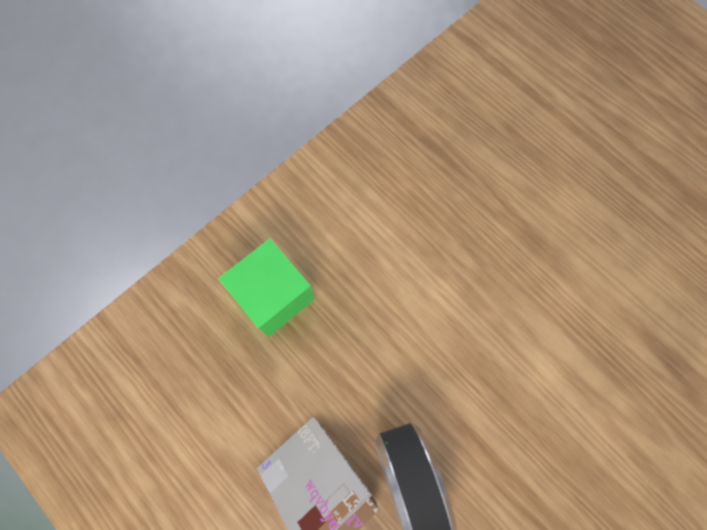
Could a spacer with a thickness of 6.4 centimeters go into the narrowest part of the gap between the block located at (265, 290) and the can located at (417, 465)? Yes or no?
Yes.
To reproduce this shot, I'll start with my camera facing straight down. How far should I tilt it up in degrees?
16
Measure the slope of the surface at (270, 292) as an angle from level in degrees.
0
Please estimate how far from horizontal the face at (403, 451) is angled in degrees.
43
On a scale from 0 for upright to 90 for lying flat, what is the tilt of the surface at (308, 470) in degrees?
50
